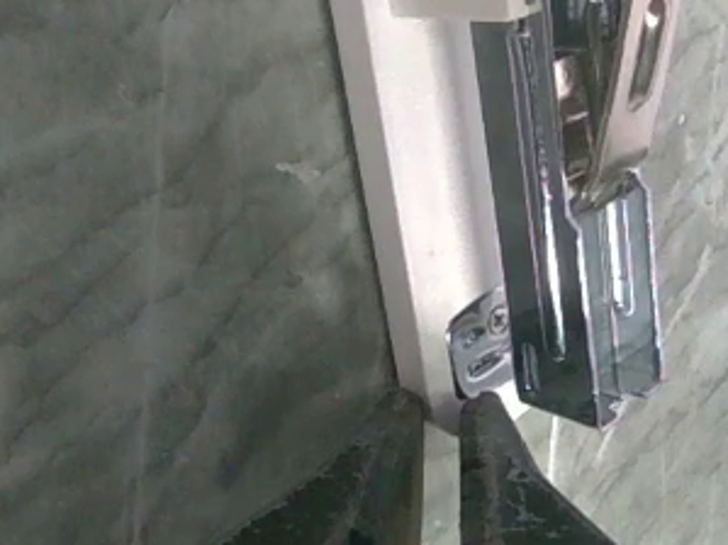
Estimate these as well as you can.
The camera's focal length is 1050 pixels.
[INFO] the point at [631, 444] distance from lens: 19.2 cm
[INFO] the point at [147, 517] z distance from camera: 13.0 cm
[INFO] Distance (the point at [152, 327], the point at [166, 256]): 0.8 cm
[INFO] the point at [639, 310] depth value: 13.6 cm
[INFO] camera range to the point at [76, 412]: 12.2 cm
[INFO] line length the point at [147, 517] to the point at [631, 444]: 9.8 cm
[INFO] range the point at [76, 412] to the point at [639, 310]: 7.1 cm
